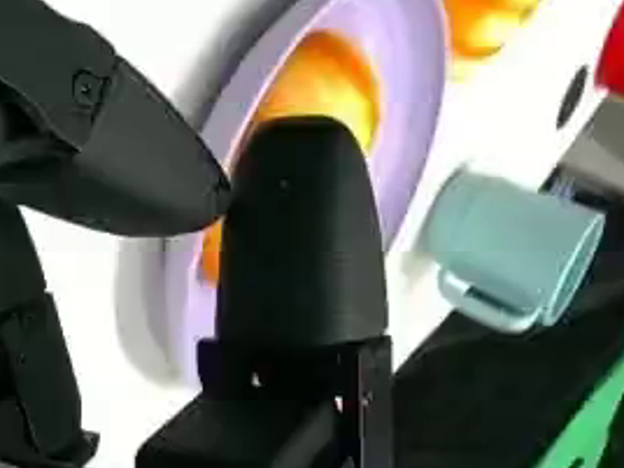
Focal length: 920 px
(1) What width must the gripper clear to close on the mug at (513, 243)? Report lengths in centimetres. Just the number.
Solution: 11.6
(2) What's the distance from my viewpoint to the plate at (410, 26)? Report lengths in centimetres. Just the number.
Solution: 39.7
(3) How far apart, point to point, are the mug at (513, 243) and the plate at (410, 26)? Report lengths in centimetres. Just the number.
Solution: 20.9
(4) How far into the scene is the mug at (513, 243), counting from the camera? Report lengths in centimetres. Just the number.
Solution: 56.7
